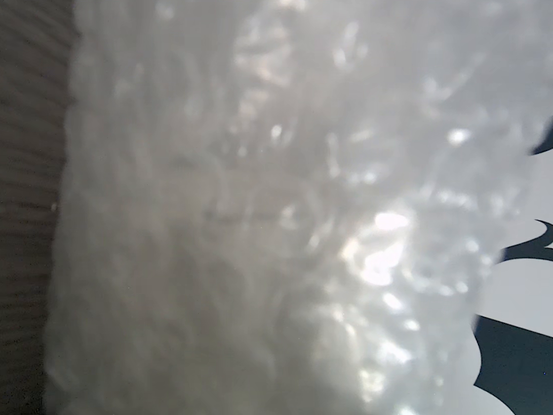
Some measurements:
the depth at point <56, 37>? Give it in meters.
About 0.059 m.
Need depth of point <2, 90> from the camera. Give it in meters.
About 0.050 m.
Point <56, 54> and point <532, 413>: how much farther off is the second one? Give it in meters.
About 0.314 m.
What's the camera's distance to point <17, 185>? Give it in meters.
About 0.056 m.
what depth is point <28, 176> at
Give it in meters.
About 0.058 m.
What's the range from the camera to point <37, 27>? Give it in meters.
About 0.055 m.
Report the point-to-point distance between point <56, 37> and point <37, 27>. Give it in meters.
About 0.005 m.
